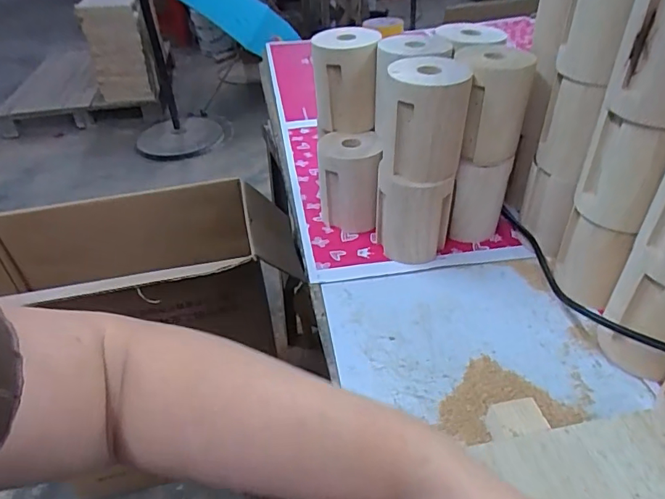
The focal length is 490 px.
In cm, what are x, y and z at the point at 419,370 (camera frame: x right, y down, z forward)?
(7.8, 10.8, 44.1)

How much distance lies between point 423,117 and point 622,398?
0.301m

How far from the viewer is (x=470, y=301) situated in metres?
0.511

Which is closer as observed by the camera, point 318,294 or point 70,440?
point 70,440

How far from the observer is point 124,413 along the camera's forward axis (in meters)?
0.245

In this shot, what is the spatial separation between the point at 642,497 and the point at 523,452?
0.244 ft

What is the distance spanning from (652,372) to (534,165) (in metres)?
0.235

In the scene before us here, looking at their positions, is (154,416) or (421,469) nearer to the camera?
(421,469)

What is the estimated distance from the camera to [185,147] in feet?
7.916

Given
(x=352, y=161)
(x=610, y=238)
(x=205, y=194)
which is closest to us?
(x=610, y=238)

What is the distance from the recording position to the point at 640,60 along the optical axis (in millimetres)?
369

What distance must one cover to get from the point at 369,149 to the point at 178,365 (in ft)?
1.235

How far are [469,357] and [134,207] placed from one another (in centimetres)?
74.2

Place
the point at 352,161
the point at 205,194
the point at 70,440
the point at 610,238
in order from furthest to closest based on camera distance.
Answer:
the point at 205,194 > the point at 352,161 > the point at 610,238 > the point at 70,440

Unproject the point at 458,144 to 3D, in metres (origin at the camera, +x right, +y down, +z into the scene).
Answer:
(0.132, -0.110, 0.515)

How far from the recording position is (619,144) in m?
0.408

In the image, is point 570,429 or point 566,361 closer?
point 570,429

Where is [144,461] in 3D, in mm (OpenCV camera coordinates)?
(-94, 105, 245)

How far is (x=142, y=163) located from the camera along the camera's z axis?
2401 millimetres

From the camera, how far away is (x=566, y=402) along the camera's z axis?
0.412m

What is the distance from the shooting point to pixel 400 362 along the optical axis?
0.446m

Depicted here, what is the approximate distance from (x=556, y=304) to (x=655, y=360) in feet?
0.342

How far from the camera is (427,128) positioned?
47.5 centimetres
